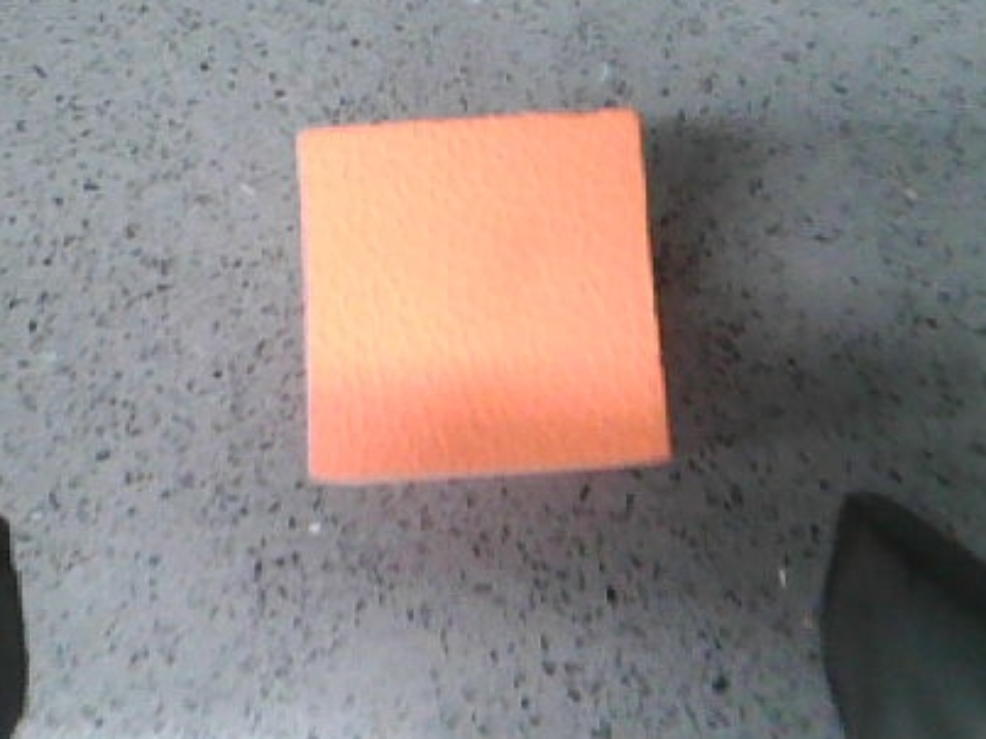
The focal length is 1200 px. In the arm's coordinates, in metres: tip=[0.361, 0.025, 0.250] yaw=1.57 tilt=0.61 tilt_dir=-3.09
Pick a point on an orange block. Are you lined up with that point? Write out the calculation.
Orange block: pixel (485, 338)
Where the gripper would land if lowered vertically: (473, 586)
Offset right in the image ≈ 0.004 m
Offset up in the image ≈ 0.040 m
Image right, in the arm's axes = (cos(yaw), sin(yaw)) = (cos(1.57), sin(1.57)) = (0.001, 1.000)
Image up, in the arm's axes = (-sin(yaw), cos(yaw)) = (-1.000, 0.001)
Move = offset right × image right + offset up × image up = 0.004 × (0.001, 1.000) + 0.040 × (-1.000, 0.001) = (-0.040, 0.004) m
Goal = tip + move = (0.361, 0.025) + (-0.040, 0.004) = (0.321, 0.029) m
Distance to move = √((-0.040)² + 0.004²) = 0.040 m
Lined up (within 0.02 m)? 0.040 ≥ 0.02, so no
